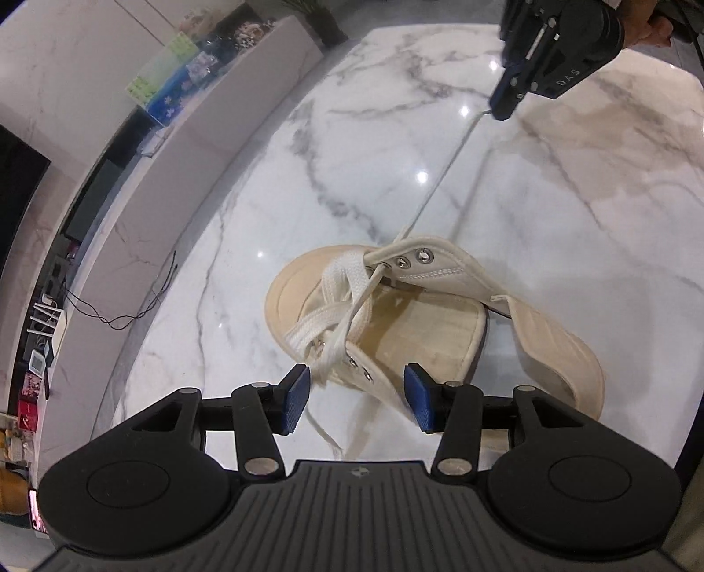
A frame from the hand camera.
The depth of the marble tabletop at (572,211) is 22.0 centimeters.
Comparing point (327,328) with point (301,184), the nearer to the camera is point (327,328).
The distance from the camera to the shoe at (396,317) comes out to 19.9 centimeters.
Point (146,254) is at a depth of 116.6 centimeters.
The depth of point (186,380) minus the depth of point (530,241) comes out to 11.2 centimeters.
